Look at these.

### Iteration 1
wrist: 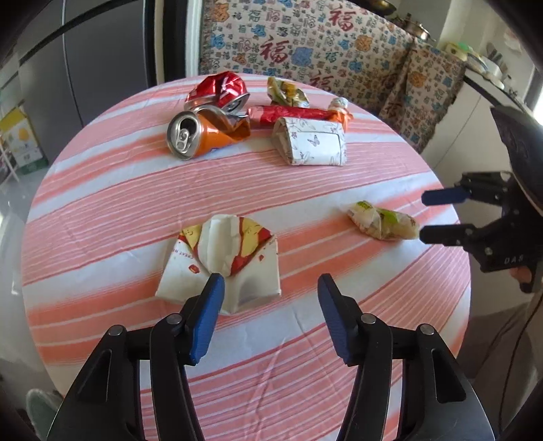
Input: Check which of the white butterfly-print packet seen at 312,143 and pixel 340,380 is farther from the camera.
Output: the white butterfly-print packet seen at 312,143

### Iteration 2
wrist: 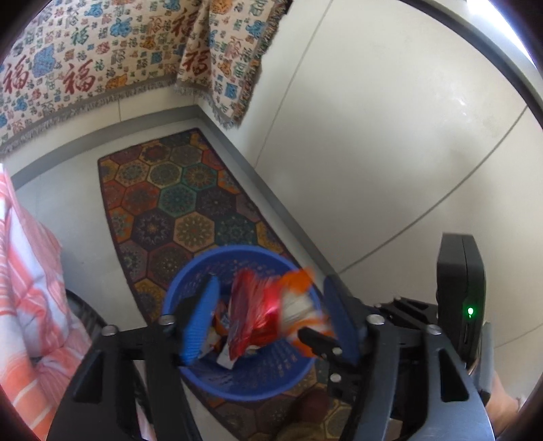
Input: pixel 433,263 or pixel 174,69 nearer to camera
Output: pixel 433,263
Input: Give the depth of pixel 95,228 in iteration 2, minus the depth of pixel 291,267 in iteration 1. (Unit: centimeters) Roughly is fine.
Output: 31 cm
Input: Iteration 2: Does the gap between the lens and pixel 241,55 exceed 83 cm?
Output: no
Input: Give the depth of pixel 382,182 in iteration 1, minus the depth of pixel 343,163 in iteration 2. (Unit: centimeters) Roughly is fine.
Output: -21 cm
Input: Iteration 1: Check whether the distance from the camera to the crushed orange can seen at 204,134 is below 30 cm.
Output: yes
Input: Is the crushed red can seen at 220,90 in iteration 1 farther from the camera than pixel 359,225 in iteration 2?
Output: no
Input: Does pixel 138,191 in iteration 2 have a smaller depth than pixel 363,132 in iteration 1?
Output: no
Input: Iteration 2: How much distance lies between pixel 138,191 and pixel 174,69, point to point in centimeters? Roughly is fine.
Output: roughly 41 cm
